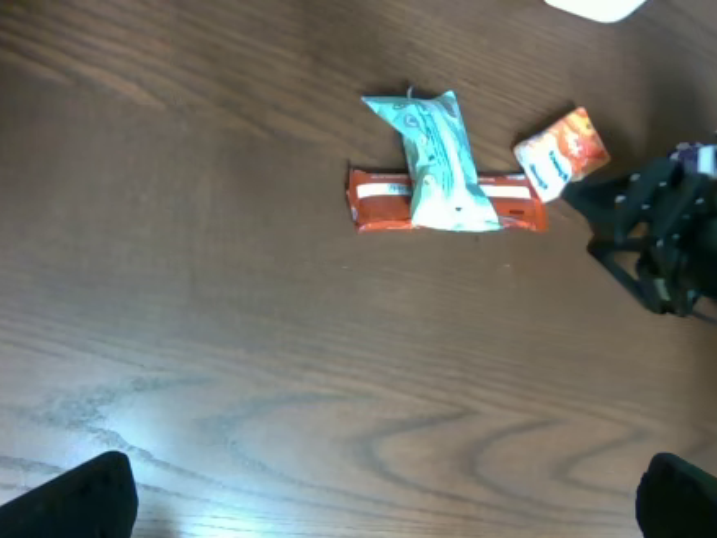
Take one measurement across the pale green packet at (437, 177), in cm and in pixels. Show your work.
True span ≈ 10.4 cm
Edges: (409, 97), (456, 230)
Span in the image = √((456 − 409)² + (230 − 97)²) = 141 px
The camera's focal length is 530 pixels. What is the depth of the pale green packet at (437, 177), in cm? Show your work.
Depth = focal length × true span ÷ span in the image = 530 × 10.4 ÷ 141 = 39.1 cm
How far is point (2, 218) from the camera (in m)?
0.34
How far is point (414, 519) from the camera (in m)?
0.43
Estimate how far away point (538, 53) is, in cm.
46.8
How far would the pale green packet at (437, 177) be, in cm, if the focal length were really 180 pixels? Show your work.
Depth = focal length × true span ÷ span in the image = 180 × 10.4 ÷ 141 = 13.3 cm
